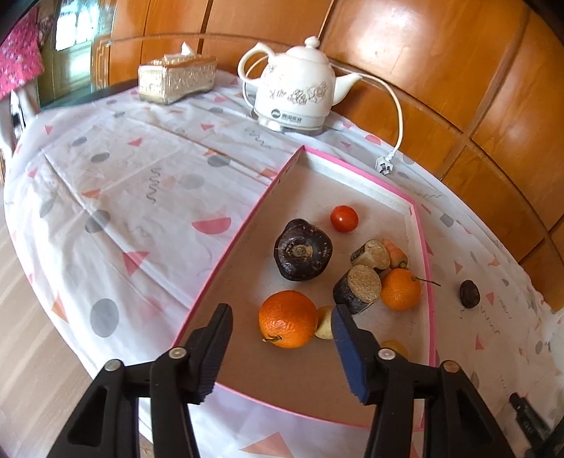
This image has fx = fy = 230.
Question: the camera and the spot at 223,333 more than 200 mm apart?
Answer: nope

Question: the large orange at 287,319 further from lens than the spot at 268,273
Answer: nope

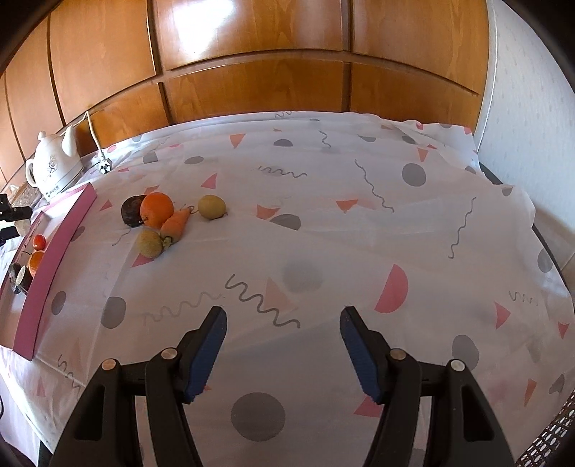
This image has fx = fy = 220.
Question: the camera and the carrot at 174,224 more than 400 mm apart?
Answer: nope

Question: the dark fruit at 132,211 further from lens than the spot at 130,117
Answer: nope

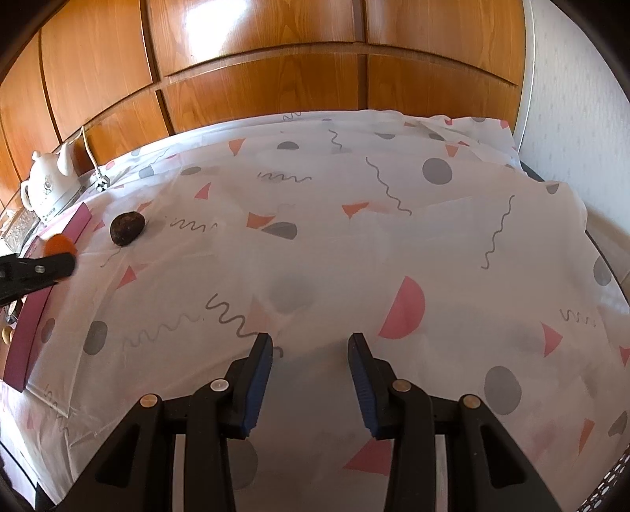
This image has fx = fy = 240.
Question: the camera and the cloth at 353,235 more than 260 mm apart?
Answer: nope

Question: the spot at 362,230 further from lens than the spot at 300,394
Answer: yep

